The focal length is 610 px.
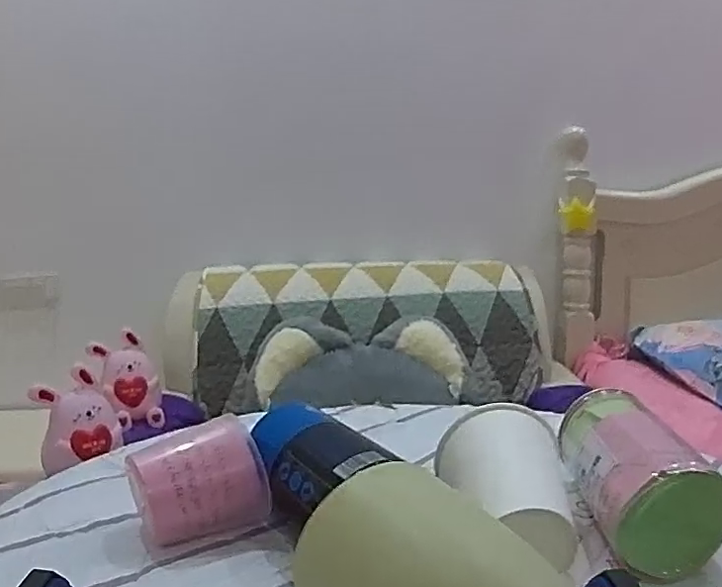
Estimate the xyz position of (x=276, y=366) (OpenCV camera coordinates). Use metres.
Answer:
(-0.146, 0.125, 1.042)

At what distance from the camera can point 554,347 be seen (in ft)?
4.341

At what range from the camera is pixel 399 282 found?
3.957 ft

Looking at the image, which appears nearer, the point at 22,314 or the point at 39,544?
the point at 39,544

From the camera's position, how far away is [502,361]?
112.6 centimetres

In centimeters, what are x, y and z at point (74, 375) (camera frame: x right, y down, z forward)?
(-36.7, 9.6, 71.8)

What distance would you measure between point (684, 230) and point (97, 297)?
1376 mm

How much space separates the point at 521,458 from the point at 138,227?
1.192m

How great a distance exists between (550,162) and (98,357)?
1.005 metres

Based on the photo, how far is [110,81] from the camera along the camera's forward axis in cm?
125.7

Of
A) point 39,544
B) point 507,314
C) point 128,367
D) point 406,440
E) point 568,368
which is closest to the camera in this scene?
point 39,544

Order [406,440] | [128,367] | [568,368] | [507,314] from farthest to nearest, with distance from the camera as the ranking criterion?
[568,368]
[507,314]
[128,367]
[406,440]

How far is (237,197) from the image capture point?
4.264 feet

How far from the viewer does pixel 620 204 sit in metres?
1.275

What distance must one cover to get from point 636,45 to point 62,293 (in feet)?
4.829

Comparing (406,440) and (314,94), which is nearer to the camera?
(406,440)

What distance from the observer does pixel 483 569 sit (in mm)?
180

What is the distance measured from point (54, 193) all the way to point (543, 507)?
1345mm

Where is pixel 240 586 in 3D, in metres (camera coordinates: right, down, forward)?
(-0.058, 0.140, 0.266)

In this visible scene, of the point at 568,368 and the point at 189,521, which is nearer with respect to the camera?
the point at 189,521

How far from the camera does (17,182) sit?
128.1 centimetres

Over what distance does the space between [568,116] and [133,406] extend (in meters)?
1.081

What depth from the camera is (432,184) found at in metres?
1.304
